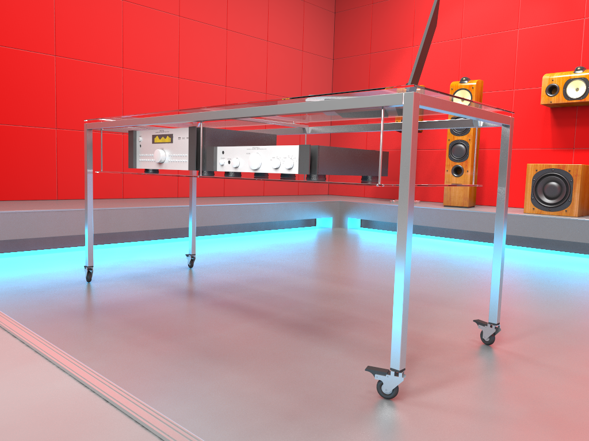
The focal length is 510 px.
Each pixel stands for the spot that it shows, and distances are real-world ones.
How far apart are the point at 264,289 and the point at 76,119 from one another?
2320 millimetres

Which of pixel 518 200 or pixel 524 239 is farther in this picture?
pixel 518 200

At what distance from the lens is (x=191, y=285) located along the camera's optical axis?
220 cm

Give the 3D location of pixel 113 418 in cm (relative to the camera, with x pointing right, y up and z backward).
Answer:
(-18, -20, -51)

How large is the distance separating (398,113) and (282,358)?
0.79 meters

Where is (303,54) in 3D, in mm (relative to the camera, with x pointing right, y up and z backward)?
(93, 1724, -5300)

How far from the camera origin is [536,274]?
106 inches

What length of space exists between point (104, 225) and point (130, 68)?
1.50 metres

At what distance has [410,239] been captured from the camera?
110cm

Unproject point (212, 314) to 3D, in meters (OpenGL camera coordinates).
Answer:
(-0.28, -0.33, -1.77)

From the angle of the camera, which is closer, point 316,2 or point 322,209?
point 322,209

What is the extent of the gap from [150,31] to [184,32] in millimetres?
323

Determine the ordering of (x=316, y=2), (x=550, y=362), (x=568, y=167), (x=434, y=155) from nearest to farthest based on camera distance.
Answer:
(x=550, y=362) < (x=568, y=167) < (x=434, y=155) < (x=316, y=2)

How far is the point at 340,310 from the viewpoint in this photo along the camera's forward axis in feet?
6.14

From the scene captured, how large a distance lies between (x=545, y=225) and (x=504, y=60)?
168 centimetres

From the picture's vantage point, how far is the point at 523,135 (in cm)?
429

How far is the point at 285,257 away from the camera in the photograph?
117 inches

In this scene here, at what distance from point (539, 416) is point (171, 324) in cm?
108

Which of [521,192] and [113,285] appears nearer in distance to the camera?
[113,285]

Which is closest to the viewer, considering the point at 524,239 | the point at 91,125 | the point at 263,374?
the point at 263,374

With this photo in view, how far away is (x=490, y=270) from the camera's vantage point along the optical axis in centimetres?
277

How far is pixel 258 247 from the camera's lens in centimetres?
333

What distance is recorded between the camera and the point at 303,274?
8.20 feet
